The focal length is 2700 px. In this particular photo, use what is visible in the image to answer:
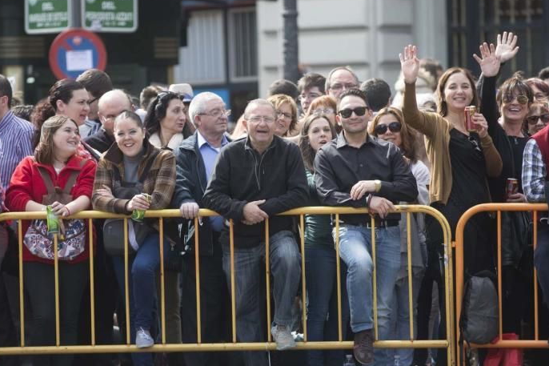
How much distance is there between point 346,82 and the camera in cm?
2078

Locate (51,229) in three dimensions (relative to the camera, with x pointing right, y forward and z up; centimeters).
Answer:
(-138, 1670, -29)

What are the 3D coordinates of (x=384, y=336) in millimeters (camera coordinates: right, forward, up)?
(689, 16912, -962)

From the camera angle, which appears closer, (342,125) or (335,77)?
(342,125)

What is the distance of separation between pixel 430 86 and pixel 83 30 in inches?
161

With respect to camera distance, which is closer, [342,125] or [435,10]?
[342,125]

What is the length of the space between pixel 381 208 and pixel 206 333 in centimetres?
147

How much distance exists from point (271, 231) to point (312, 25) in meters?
19.5

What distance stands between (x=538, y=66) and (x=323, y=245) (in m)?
18.0

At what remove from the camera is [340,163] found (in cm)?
1708

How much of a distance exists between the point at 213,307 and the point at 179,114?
5.26 ft

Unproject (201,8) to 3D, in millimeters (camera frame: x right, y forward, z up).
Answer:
(-1073, 39551, 2555)

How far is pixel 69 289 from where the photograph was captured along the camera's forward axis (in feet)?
56.2

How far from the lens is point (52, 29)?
2718 centimetres

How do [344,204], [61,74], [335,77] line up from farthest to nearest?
[61,74] > [335,77] > [344,204]

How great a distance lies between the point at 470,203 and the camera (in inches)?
679

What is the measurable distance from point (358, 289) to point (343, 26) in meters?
19.4

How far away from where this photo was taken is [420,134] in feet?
60.2

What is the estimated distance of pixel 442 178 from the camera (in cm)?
1729

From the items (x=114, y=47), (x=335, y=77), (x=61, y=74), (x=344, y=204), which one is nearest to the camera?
(x=344, y=204)

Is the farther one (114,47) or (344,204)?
(114,47)

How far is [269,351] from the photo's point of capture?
17490mm

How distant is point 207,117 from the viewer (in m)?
17.6
